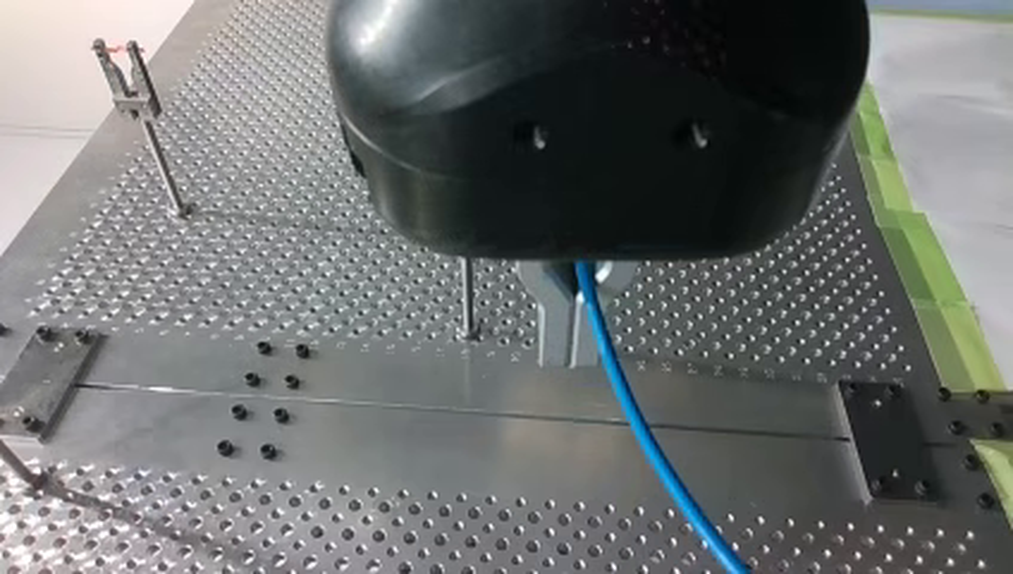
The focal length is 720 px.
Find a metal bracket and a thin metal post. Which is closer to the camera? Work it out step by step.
Metal bracket: at (37, 388), depth ~ 53.8 cm
Thin metal post: at (180, 209), depth ~ 67.4 cm
Compare the depths: 53.8 < 67.4
Answer: metal bracket
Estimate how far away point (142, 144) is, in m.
0.745
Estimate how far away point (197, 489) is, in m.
0.492
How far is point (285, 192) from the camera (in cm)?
70.2
